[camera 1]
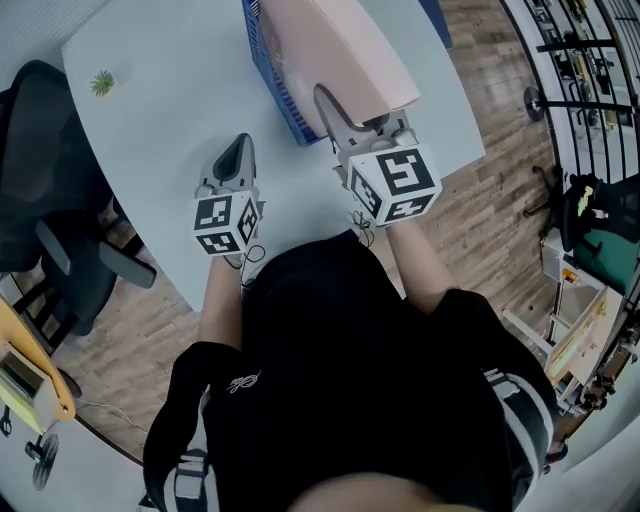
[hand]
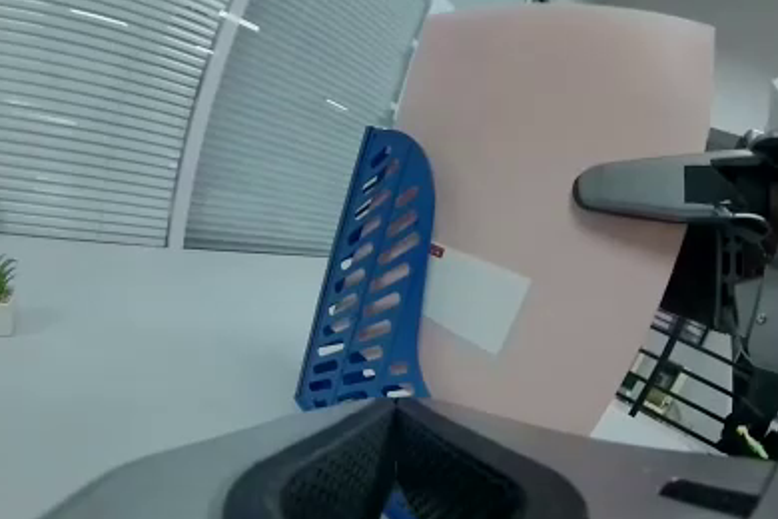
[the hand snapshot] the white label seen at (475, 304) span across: 2.6 inches.
